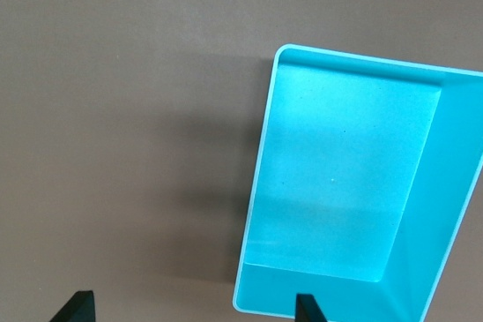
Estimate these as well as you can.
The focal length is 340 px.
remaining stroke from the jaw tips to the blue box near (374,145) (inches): 11.9
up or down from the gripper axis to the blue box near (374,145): up
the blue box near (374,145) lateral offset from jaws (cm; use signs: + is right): +22.0
